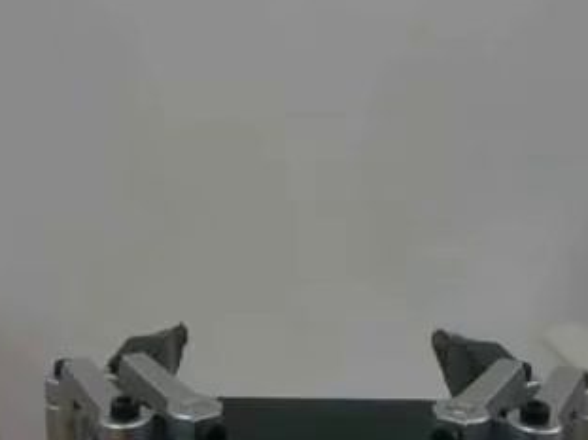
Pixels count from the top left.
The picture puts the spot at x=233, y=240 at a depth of 26 inches.
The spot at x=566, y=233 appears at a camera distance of 26 inches.
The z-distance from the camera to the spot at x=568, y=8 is 25 inches.
